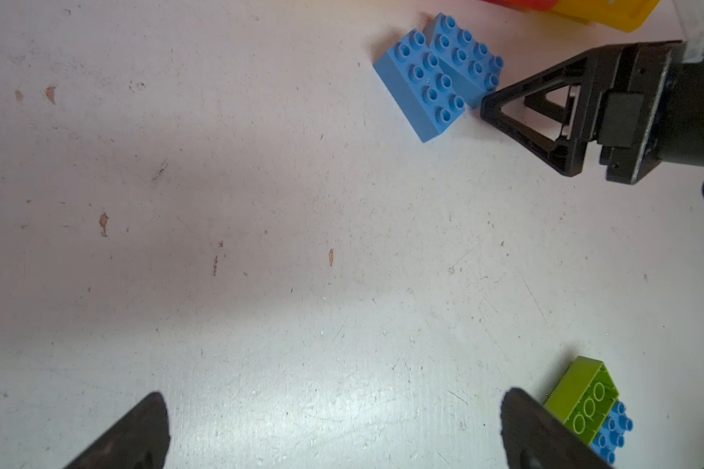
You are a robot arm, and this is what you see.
To wedge a folded napkin into the gap between the blue lego located at column 619, row 424 and the studs-up blue brick located at column 411, row 73, which side of the studs-up blue brick located at column 411, row 73 should it go against, from the camera's view: right or left? Answer: right
From the viewpoint of someone standing in front of the camera but facing toward the lens, on which side, right or left, does the blue lego located at column 619, row 424 sit relative to the studs-up blue brick located at column 411, row 73? Answer: left
If you slide a sheet of paper down over the printed photo from its top edge, which of the studs-up blue brick located at column 411, row 73 or the blue lego located at column 619, row 424 gets hidden first? Answer: the studs-up blue brick
